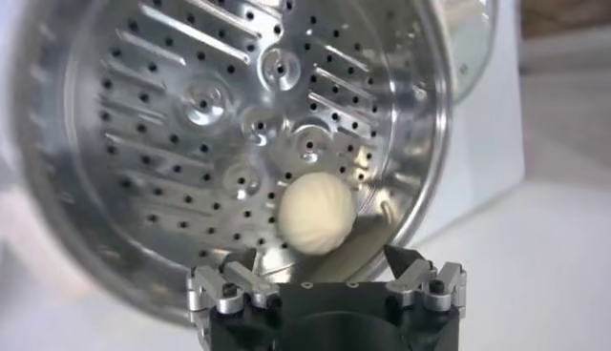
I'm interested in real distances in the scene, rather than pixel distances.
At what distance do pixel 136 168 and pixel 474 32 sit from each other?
55.8 cm

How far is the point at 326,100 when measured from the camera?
30.0cm

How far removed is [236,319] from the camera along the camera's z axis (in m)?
0.14

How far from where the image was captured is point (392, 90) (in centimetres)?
31.0

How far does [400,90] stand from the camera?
0.998 ft

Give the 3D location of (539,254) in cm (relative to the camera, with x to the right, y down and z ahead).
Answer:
(37.6, 11.8, 50.5)

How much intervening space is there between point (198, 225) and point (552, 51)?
1382 millimetres

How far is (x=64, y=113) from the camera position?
212 mm

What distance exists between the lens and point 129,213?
25.0 centimetres

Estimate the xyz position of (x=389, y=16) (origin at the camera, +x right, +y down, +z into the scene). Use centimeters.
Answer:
(7.0, -14.2, 26.9)

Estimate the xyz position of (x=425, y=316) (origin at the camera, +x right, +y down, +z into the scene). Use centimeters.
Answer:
(5.4, 6.2, 14.3)

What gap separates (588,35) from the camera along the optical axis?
103.8 centimetres

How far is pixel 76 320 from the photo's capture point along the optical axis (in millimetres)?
389

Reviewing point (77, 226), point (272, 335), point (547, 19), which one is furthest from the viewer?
point (547, 19)

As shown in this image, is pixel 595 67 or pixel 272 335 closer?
pixel 272 335

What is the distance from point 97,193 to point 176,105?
0.09 metres

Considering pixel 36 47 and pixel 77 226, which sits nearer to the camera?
pixel 36 47

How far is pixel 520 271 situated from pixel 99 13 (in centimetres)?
60.3

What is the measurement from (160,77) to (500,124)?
0.61 meters

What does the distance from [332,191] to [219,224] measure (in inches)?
4.20

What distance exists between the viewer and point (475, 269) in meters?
0.51

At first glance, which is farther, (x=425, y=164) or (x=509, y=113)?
(x=509, y=113)

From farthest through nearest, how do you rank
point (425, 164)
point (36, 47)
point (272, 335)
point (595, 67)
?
point (595, 67) → point (425, 164) → point (36, 47) → point (272, 335)
